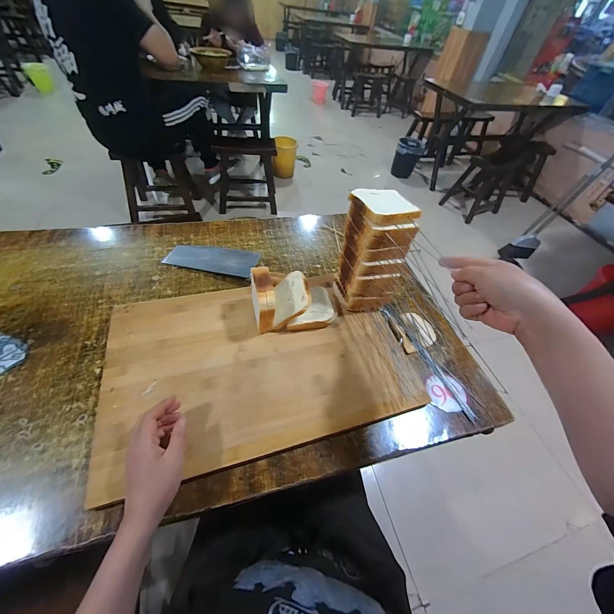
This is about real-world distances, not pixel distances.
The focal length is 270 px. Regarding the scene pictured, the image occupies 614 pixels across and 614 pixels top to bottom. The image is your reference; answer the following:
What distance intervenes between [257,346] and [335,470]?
0.250m

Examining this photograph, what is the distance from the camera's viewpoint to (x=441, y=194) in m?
2.184

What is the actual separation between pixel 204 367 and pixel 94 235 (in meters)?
0.513

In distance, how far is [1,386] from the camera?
456 mm

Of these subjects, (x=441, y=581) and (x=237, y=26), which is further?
(x=237, y=26)

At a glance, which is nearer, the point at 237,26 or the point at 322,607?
the point at 322,607

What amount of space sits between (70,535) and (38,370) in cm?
27.6

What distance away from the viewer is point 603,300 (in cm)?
117.2

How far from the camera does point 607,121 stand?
65.57 inches

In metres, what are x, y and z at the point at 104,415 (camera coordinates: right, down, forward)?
(-0.318, 0.171, 0.424)

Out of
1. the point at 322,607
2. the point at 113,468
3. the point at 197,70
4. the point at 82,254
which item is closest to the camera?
the point at 322,607

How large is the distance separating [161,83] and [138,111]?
0.208m

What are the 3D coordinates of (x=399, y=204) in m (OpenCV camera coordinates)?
(0.163, -0.179, 0.474)

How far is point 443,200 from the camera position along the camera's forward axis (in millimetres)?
2029

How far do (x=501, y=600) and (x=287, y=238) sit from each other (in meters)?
1.141

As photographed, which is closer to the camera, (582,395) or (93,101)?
(582,395)

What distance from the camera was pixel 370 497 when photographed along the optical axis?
0.981m

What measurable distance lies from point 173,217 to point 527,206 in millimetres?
2423

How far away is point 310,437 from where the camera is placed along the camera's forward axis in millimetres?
435

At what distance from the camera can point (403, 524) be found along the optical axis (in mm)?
943

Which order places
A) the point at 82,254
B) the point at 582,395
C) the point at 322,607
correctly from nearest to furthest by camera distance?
the point at 582,395
the point at 322,607
the point at 82,254

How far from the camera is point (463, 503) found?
0.904 m

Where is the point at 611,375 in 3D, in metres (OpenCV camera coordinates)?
(0.274, 0.061, 0.243)
